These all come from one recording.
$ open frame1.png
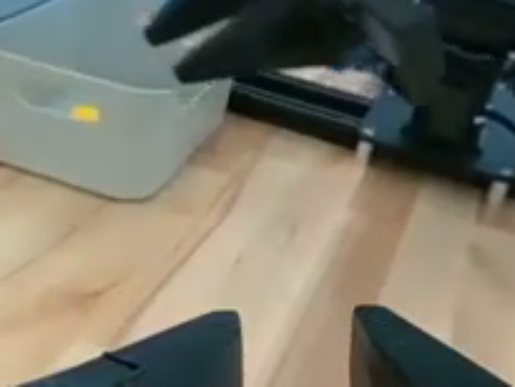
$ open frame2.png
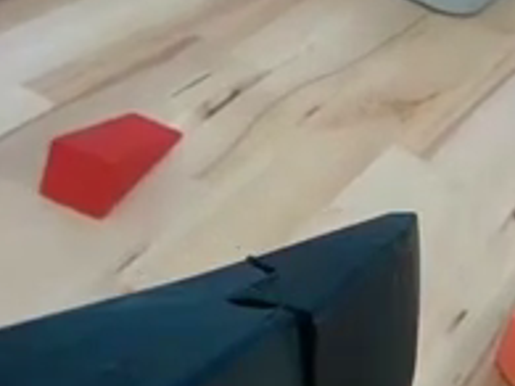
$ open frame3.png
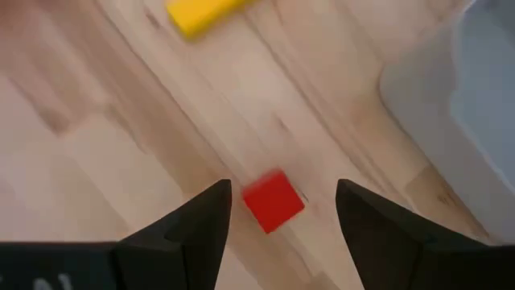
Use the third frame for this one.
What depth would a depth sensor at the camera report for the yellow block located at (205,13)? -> That's 17.3 centimetres.
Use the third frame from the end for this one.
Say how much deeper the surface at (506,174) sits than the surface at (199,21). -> Depth difference is 21.3 centimetres.
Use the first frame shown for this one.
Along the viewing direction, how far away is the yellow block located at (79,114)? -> Somewhere near 50.1 centimetres.
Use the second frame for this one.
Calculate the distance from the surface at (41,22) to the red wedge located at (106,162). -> Approximately 13.8 centimetres.
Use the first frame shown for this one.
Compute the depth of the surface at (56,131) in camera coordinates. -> About 51.1 centimetres.
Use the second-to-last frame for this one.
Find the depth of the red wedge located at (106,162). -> Looks like 37.4 centimetres.
